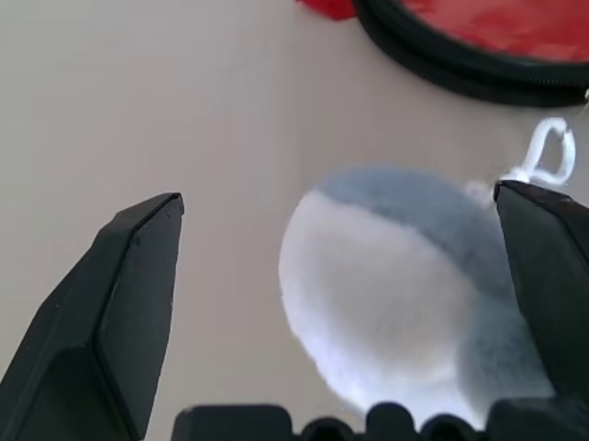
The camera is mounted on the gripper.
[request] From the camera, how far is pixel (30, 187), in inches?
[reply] approximately 9.1 inches
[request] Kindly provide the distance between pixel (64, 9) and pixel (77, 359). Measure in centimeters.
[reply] approximately 27.1 centimeters
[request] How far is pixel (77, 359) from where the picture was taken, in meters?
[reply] approximately 0.078 meters
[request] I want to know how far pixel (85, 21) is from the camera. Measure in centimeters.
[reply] approximately 28.8 centimeters
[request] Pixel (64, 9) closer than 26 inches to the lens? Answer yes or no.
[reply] yes
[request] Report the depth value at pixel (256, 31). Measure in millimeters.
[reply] approximately 279 millimeters
